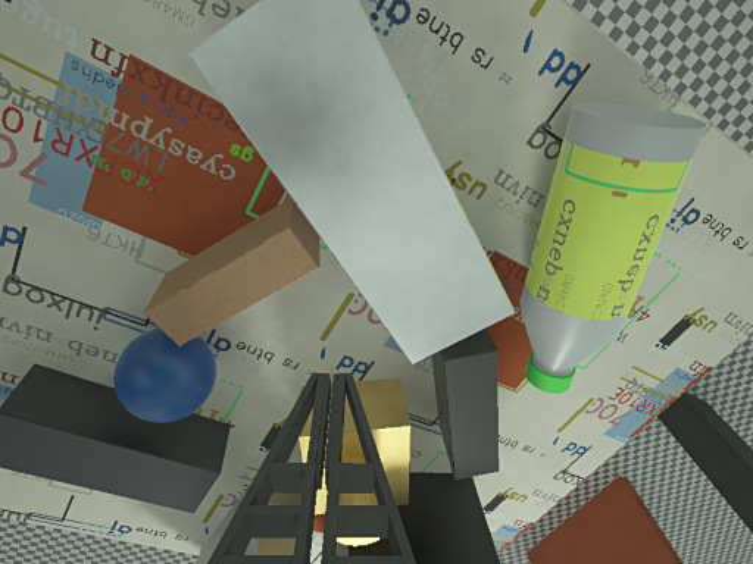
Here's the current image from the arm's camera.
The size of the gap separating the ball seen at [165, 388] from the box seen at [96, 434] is 2.7 cm.
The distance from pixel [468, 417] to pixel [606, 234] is 14.1 cm.
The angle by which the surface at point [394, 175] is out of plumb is 90 deg.
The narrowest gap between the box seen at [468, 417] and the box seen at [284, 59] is 0.9 cm.
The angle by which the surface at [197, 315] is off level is 0 deg.
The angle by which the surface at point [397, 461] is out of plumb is 90 deg.
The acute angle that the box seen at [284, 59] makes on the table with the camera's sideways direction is 60 deg.
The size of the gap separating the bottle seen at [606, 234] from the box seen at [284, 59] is 1.6 cm.
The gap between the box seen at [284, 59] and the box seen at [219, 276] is 1.2 cm.
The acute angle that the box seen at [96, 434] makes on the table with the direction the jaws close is 31 deg.
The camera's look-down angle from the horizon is 58 deg.
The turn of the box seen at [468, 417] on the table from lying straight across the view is 81 deg.
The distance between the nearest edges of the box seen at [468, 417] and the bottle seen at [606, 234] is 2.3 cm.
